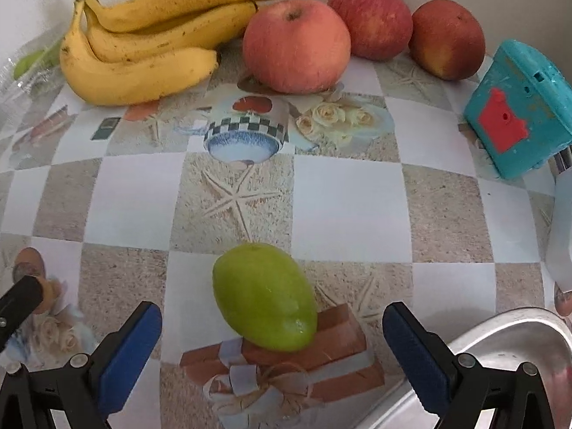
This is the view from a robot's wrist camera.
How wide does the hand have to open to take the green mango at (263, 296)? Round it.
approx. 4 centimeters

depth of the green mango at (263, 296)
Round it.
approx. 10 centimeters

